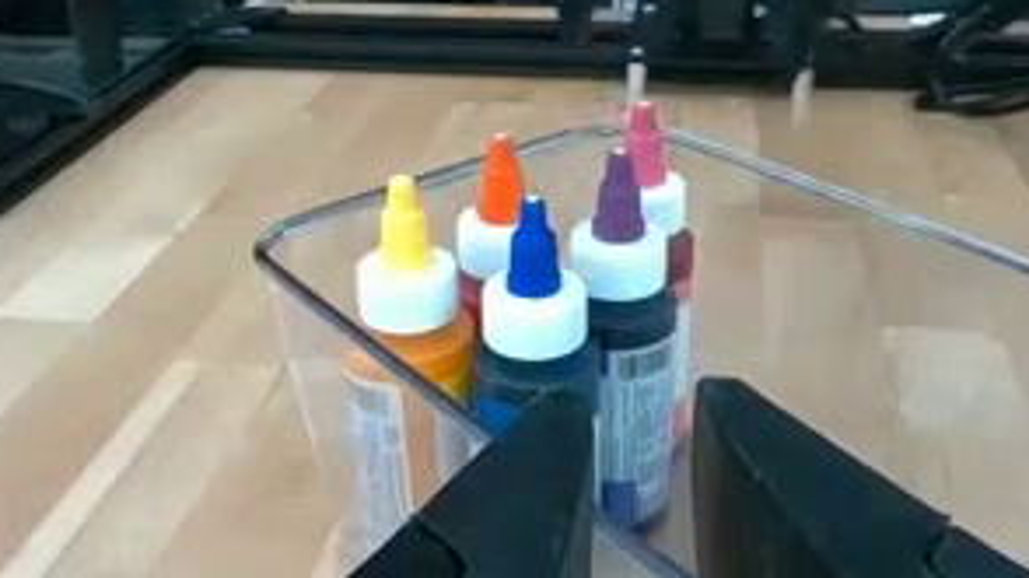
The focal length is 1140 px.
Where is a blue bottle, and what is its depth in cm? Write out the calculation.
Location: (540, 355)
Edge pixels: (484, 318), (586, 318)
Span in the image = 586 − 484 = 102 px
True span ≈ 2.6 cm
Depth = focal length × true span ÷ span in the image = 1140 × 2.6 ÷ 102 = 29.1 cm
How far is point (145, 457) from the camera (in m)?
0.391
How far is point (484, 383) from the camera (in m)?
0.301
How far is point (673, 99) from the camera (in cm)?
72.2
